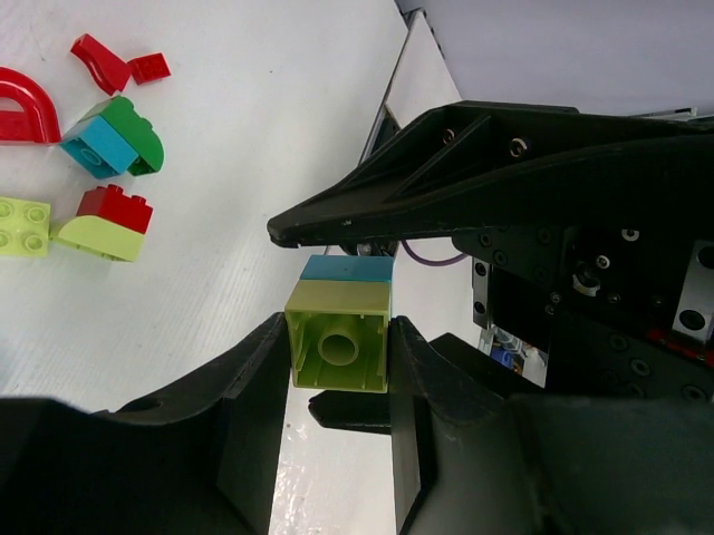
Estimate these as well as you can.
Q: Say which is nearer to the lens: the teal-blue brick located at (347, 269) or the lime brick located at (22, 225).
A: the teal-blue brick
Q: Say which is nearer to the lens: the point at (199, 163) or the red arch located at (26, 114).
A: the red arch located at (26, 114)
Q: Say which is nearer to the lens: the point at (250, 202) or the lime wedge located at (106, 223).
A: the lime wedge located at (106, 223)
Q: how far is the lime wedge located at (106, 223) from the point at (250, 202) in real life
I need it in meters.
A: roughly 0.146 m
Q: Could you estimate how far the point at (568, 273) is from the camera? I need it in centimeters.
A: roughly 14.4 cm
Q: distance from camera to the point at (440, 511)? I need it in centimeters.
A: roughly 6.3 cm
